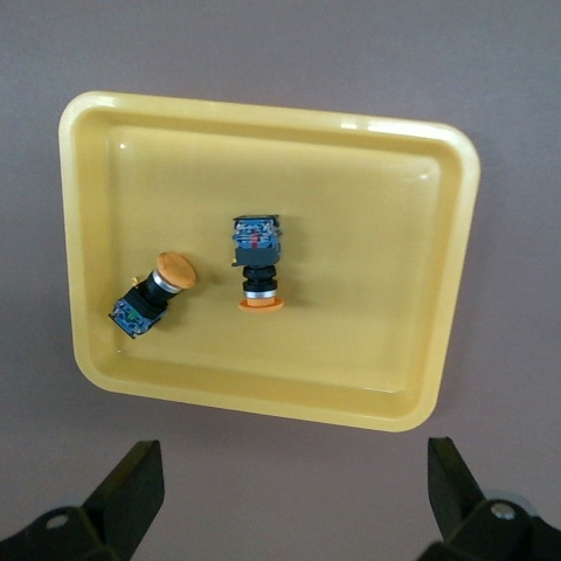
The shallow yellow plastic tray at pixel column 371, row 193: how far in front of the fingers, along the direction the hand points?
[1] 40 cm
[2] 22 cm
2
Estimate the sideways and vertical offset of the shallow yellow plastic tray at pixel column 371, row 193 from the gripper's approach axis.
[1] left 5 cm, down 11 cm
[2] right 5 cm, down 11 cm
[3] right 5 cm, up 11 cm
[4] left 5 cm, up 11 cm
3
